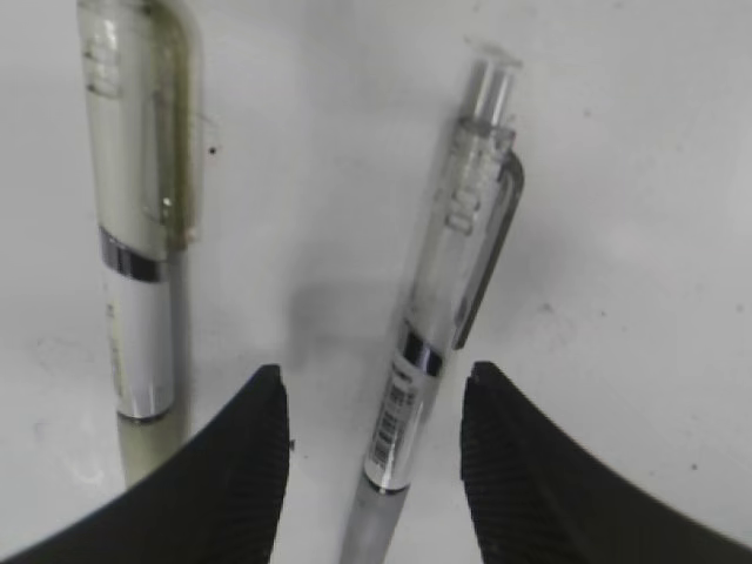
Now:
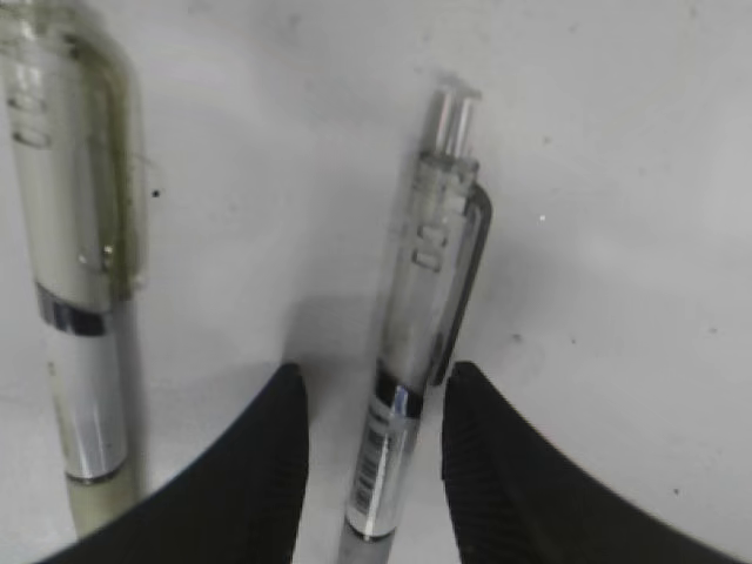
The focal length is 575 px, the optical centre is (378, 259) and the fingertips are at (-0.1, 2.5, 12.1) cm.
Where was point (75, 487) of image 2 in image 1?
[126, 426]
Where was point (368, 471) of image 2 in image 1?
[388, 426]
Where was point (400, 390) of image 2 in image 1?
[423, 348]
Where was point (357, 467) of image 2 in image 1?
[378, 421]
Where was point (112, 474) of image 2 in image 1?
[159, 416]
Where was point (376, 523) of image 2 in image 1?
[393, 476]
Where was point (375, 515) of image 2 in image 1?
[392, 469]
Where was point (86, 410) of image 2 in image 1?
[139, 353]
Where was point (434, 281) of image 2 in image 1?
[464, 244]
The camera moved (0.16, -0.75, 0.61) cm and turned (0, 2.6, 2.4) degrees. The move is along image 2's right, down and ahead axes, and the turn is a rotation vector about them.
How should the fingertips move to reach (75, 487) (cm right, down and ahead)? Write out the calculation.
In image 1: (126, 426)
Lens distortion: small
Without the rotation = (126, 426) rotated by (0, -2.6, -2.4) degrees = (102, 441)
Shift in y = 441 - 487 = -46 px
Pixels from centre = 441 - 259 = 182 px
Depth = (focal length · move down - pixels from centre · move ahead) / shift = (575 · (-0.75) - 182 · 0.61) / (-46) = (-431.25 - 111.02) / (-46) = -542.27 / (-46) = 11.8 cm
Right of the camera = (x - centre x) · depth / focal length = (75 - 378) · 11.8 / 575 = -6.2 cm
Down from the camera = (y - centre y) · depth / focal length = (487 - 259) · 11.8 / 575 = 4.7 cm
From the fingertips = (right, down, depth) - fingertips = (-6.2, 4.7, 11.8) - (-0.1, 2.5, 12.1) = (-6.1, 2.2, -0.3) cm
Between the fingers? no
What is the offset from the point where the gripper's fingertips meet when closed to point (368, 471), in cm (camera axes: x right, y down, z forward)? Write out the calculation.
In image 1: (388, 426)
Lens distortion: small
Without the rotation = (388, 426) rotated by (0, -2.6, -2.4) degrees = (369, 426)
Shift in y = 426 - 471 = -45 px
Pixels from centre = 426 - 259 = 167 px
Depth = (focal length · move down - pixels from centre · move ahead) / shift = (575 · (-0.75) - 167 · 0.61) / (-45) = (-431.25 - 101.87) / (-45) = -533.12 / (-45) = 11.8 cm
Right of the camera = (x - centre x) · depth / focal length = (368 - 378) · 11.8 / 575 = -0.2 cm
Down from the camera = (y - centre y) · depth / focal length = (471 - 259) · 11.8 / 575 = 4.4 cm
From the fingertips = (right, down, depth) - fingertips = (-0.2, 4.4, 11.8) - (-0.1, 2.5, 12.1) = (-0.1, 1.9, -0.3) cm
Between the fingers? maybe
